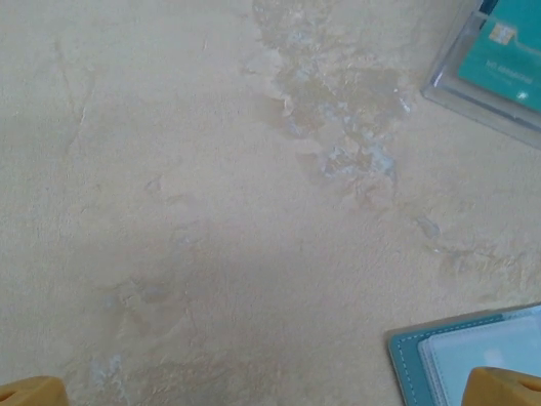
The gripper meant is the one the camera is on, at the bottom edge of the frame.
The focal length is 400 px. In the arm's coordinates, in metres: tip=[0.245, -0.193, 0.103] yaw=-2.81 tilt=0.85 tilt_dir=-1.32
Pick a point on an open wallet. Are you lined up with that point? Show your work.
Open wallet: at (407, 379)
Going straight down, the gripper lands at: (242, 398)
Gap right in the image ≈ 0.075 m
Gap up in the image ≈ 0.008 m
Image right, in the arm's axes = (cos(yaw), sin(yaw)) = (cos(-2.81), sin(-2.81)) = (-0.946, -0.326)
Image up, in the arm's axes = (-sin(yaw), cos(yaw)) = (0.326, -0.946)
Move = gap right × image right + gap up × image up = 0.075 × (-0.946, -0.326) + 0.008 × (0.326, -0.946) = (-0.068, -0.032) m
New position = tip + move = (0.245, -0.193) + (-0.068, -0.032) = (0.177, -0.225) m
Length of the move = √((-0.068)² + (-0.032)²) = 0.075 m
Lined up (within 0.02 m)? 0.075 ≥ 0.02, so no
